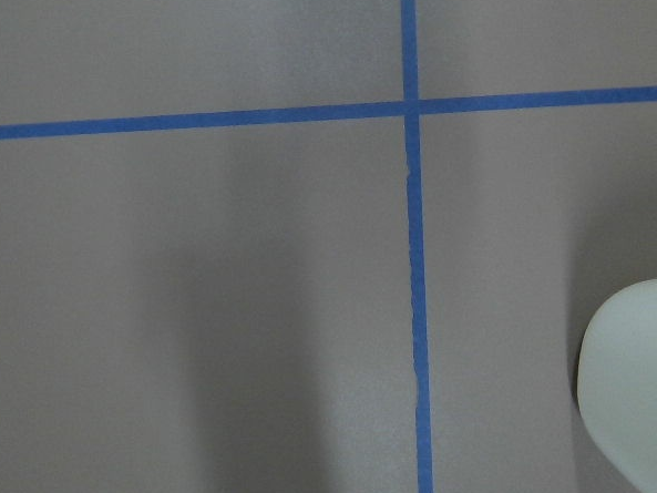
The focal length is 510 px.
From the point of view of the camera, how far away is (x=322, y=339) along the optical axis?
13.95 inches

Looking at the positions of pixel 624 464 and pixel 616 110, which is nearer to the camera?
pixel 624 464

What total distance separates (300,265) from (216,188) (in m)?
0.08

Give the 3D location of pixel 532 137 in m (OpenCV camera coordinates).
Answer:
(0.137, -0.073, 0.346)

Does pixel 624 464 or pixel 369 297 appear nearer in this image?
pixel 624 464

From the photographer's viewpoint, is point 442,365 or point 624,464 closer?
point 624,464

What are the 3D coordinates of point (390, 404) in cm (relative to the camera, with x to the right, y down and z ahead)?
(4.3, 10.9, 35.2)

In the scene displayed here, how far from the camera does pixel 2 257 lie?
0.37m

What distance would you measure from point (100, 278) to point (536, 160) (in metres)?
0.31

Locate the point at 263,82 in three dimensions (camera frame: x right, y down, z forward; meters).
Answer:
(-0.045, -0.114, 0.355)

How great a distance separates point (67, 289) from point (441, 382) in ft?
0.89

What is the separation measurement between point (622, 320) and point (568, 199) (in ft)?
0.29

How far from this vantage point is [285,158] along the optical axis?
1.163ft

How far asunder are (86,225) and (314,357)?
18.6 cm

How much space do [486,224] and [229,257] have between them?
0.18 m

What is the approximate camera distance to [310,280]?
0.35 m

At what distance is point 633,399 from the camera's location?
26.5 centimetres

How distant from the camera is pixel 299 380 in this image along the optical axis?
0.36m

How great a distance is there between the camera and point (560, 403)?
1.137 ft

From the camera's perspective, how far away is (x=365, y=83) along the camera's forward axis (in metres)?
0.35

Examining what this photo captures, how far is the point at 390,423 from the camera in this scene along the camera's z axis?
0.35m
